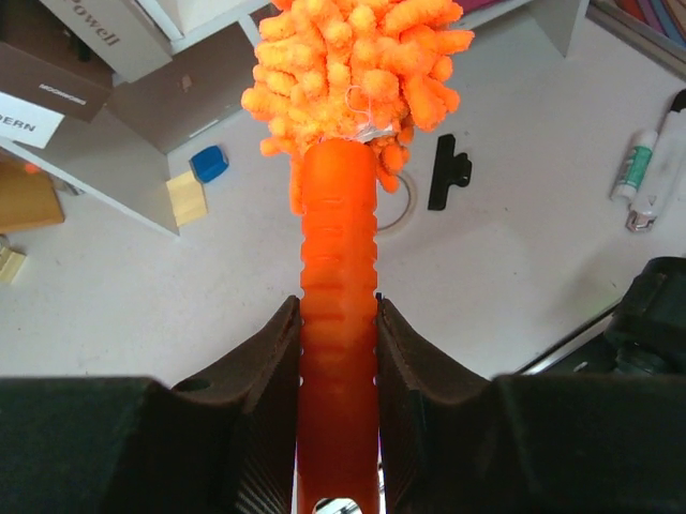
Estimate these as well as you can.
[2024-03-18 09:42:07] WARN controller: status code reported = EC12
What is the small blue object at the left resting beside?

A small pale yellow piece

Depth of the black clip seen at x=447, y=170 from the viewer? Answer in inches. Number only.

19.5

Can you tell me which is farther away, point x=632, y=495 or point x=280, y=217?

point x=280, y=217

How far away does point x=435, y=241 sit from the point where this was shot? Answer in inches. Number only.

19.0

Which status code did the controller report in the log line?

EC12

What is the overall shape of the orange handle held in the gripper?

Long, straight and narrow

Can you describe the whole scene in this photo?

A dark gripper is holding a bright orange duster with a ridged handle and a fluffy head above a white surface. Around it are a black clip, a small blue object, a glue stick-like tube and some boxes on white shelving. Another dark object sits at the lower right.

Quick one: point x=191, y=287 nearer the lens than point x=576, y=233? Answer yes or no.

no

